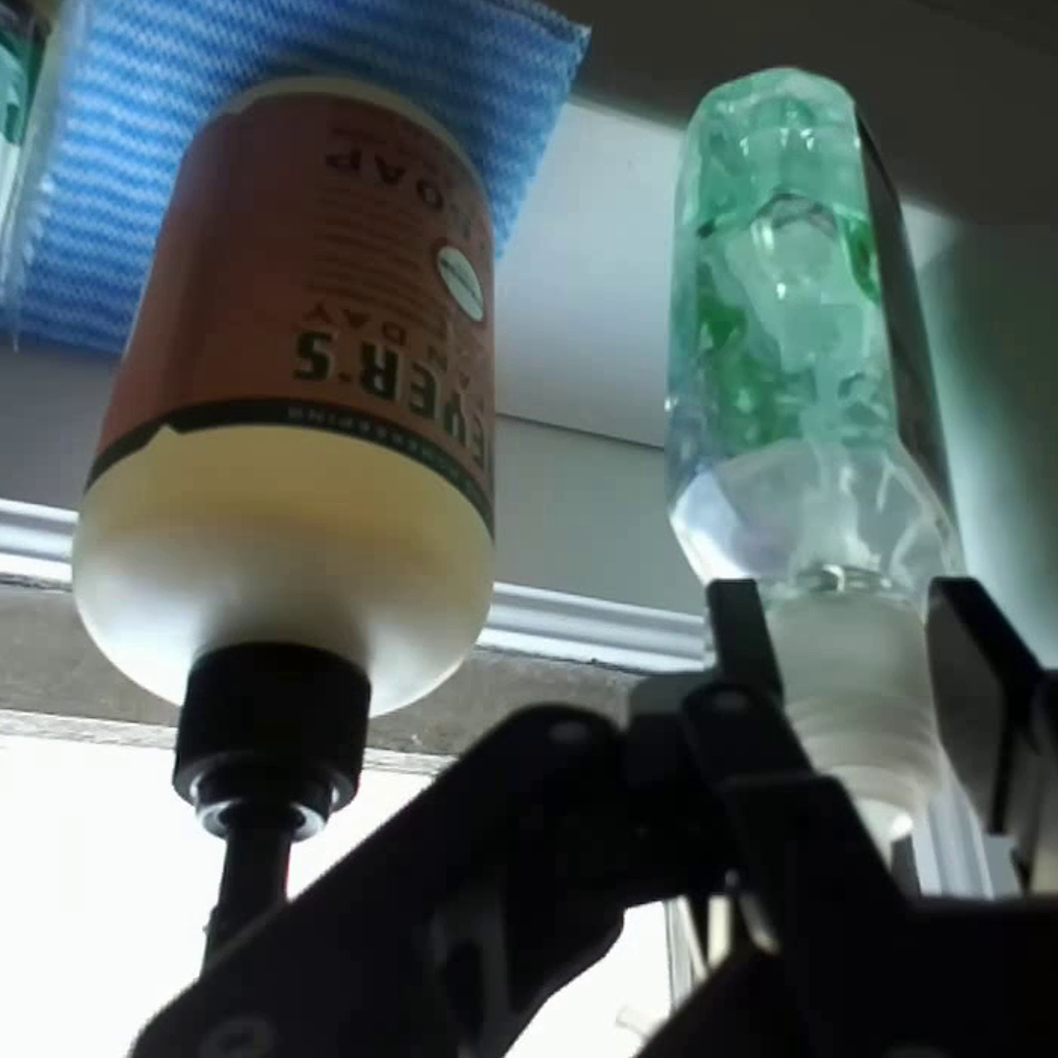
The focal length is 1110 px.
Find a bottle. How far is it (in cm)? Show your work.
Pixel: (803, 449)
Edge pixels: (669, 482), (937, 438)
Apparent span = √((937 - 669)² + (482 - 438)²) = 272 px
Actual span ≈ 4.6 cm
Distance = focal length · actual span / apparent span = 1110 · 4.6 / 272 = 18.8 cm
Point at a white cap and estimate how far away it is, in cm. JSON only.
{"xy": [851, 645], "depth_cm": 16.7}
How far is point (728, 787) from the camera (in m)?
0.102
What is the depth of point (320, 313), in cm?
18.1
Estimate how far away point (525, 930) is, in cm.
11.8
